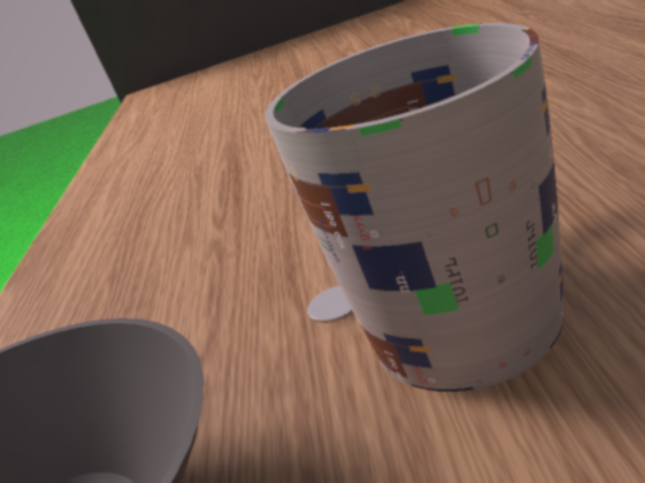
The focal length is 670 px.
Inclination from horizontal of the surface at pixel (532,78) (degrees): 89
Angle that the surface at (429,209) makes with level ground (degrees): 87
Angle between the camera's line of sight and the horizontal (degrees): 27
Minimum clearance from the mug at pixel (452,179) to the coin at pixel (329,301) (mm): 16
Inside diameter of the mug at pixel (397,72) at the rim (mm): 83
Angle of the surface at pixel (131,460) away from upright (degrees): 43
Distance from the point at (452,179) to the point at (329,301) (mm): 129
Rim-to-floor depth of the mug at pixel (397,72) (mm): 100
